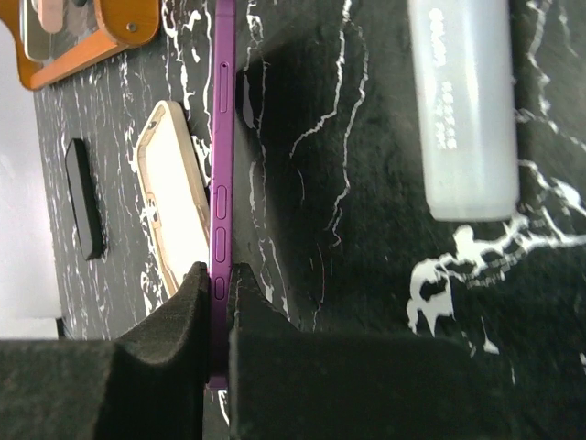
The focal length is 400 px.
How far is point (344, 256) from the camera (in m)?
0.16
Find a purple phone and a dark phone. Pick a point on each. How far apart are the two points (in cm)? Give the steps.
Purple phone: pixel (222, 142), depth ~ 13.7 cm
Dark phone: pixel (76, 158), depth ~ 49.3 cm
Difference across the image ~ 20.8 cm
Depth difference = 49.3 - 13.7 = 35.6 cm
Straight-line distance = sqrt(difference across the image**2 + depth difference**2) = sqrt(20.8**2 + 35.6**2) = 41.2 cm
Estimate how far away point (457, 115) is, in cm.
10.4
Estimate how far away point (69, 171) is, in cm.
54.1
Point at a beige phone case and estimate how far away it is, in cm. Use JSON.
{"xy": [166, 160], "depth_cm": 28.6}
